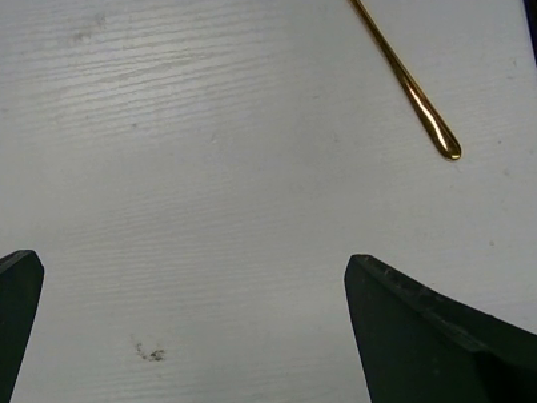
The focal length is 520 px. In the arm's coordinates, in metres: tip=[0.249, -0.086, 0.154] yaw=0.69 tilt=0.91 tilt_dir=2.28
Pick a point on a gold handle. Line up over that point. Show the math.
Gold handle: pixel (440, 132)
Where the gripper would land: (210, 242)
Offset right in the picture ≈ 0.126 m
Offset up in the picture ≈ 0.061 m
Picture right, in the arm's axes = (cos(yaw), sin(yaw)) = (cos(0.69), sin(0.69)) = (0.771, 0.637)
Picture up, in the arm's axes = (-sin(yaw), cos(yaw)) = (-0.637, 0.771)
Move = offset right × picture right + offset up × picture up = 0.126 × (0.771, 0.637) + 0.061 × (-0.637, 0.771) = (0.058, 0.127) m
Target = tip + move = (0.249, -0.086) + (0.058, 0.127) = (0.307, 0.041) m
Distance to move = √(0.058² + 0.127²) = 0.140 m
Lined up to begin with (within 0.02 m)? 0.140 ≥ 0.02, so no
